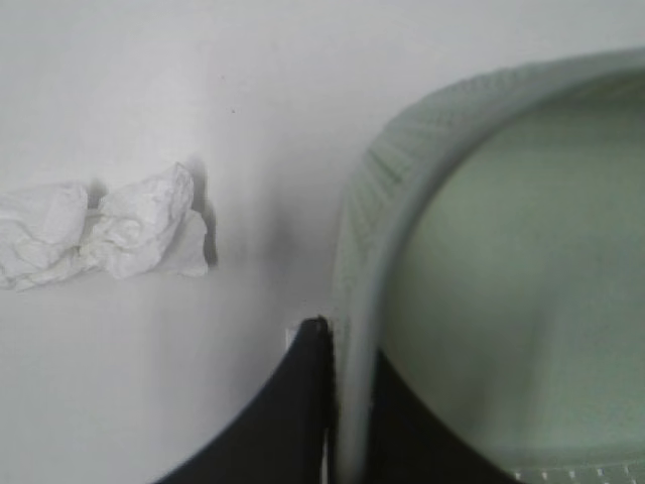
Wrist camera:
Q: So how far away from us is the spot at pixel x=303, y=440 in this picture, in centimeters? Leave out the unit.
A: 7.1
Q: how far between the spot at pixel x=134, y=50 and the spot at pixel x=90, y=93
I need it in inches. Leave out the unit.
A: 0.9
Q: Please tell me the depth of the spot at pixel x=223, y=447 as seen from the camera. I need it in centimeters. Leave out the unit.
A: 6.9
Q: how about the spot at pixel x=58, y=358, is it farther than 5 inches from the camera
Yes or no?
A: yes
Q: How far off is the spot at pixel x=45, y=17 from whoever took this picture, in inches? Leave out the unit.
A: 7.4
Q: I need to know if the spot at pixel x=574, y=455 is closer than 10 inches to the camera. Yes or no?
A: yes
